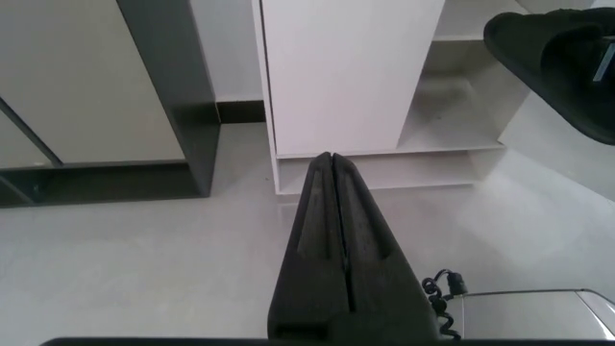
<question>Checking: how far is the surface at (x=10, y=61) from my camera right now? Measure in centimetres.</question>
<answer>approx. 44.6 cm</answer>
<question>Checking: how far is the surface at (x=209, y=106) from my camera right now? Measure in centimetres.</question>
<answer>approx. 77.4 cm</answer>
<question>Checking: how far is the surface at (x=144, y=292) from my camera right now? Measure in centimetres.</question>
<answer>approx. 60.8 cm</answer>
